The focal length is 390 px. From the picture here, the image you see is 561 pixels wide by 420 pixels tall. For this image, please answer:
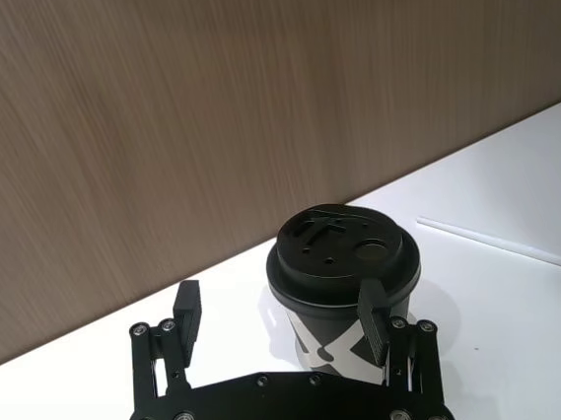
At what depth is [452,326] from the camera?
0.301 meters

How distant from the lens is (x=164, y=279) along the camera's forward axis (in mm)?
399

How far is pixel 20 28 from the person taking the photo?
0.247m

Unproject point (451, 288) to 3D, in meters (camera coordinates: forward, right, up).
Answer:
(0.334, 0.145, -0.067)

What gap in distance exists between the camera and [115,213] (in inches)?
13.27

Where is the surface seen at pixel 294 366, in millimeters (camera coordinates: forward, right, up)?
(301, 11, -121)

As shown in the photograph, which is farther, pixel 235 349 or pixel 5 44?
pixel 235 349

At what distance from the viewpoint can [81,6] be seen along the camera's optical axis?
0.841 ft

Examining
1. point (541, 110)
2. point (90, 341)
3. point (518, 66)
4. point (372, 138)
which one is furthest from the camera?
point (541, 110)

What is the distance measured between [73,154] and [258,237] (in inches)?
7.95

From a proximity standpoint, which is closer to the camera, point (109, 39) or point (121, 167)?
point (109, 39)

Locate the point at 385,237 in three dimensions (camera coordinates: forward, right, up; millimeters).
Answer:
(205, 55, -14)

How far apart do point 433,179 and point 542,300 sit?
0.674ft

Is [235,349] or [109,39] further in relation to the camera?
[235,349]

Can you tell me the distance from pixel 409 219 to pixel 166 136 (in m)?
0.266

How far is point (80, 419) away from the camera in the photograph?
299 mm

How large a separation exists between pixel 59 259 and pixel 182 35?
21.9 centimetres

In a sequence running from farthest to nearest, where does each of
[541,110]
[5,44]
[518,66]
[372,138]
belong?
[541,110] > [518,66] > [372,138] > [5,44]

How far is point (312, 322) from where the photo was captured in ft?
0.661

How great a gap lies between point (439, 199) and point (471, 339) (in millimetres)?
194

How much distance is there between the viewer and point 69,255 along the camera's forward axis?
0.339 meters

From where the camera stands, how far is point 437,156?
1.607 ft

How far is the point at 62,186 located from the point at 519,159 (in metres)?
0.502
